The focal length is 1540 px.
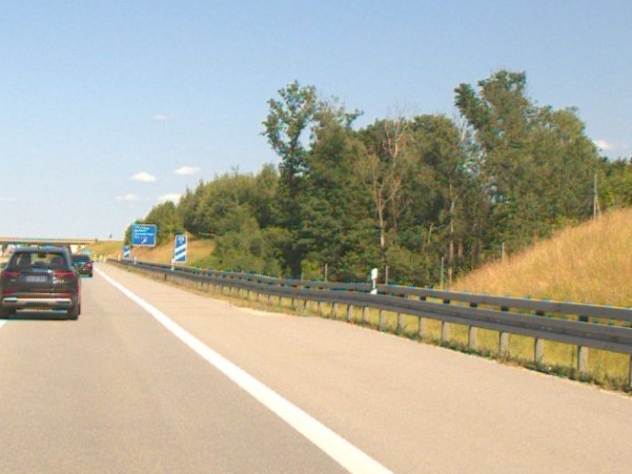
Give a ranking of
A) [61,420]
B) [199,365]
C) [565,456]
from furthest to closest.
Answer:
[199,365], [61,420], [565,456]

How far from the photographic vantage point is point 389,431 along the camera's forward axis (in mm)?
13847

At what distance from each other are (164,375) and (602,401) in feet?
18.2

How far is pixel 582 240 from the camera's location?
37611mm

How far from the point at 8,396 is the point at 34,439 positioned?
3.89 m

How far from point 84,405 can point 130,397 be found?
1.21m

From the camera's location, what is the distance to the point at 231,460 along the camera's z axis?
11.7 m

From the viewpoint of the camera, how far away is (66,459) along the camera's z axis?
11336 mm

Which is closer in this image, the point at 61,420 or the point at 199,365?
the point at 61,420

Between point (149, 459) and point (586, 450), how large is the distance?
145 inches

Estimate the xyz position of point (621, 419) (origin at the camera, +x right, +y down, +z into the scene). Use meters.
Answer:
(2.93, 1.69, 15.43)

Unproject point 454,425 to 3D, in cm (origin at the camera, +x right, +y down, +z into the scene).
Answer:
(125, 165, 1439)

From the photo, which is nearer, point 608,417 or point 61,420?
point 61,420

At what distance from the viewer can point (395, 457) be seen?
12.1m

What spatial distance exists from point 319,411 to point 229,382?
350cm

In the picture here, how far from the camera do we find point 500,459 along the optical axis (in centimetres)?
1212

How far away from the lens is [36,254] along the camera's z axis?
105ft

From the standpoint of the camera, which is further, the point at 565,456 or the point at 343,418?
the point at 343,418

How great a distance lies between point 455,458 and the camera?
12167 millimetres

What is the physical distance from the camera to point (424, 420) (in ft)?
48.8

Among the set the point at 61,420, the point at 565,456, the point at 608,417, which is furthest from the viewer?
the point at 608,417

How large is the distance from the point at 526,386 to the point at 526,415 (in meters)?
3.59

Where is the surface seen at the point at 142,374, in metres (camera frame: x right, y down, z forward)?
(-2.22, 1.69, 19.68)
